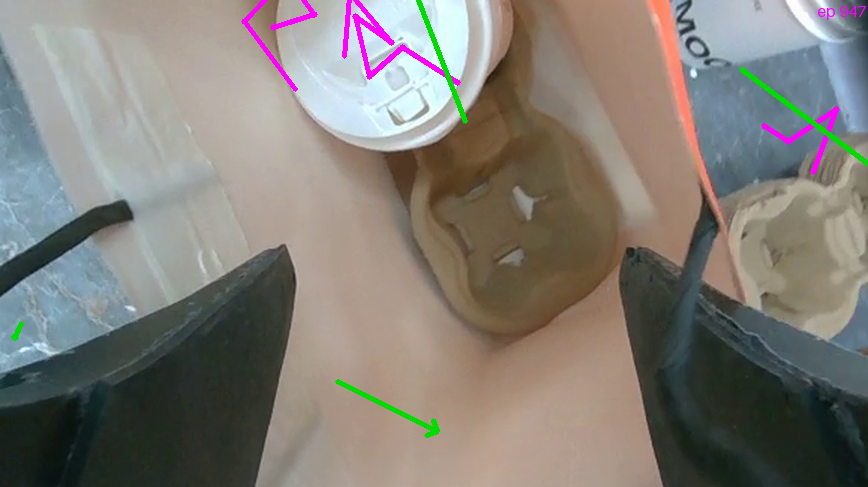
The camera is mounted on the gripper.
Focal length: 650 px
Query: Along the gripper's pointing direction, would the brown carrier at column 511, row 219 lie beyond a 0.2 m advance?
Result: no
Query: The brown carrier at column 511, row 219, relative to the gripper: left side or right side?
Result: right
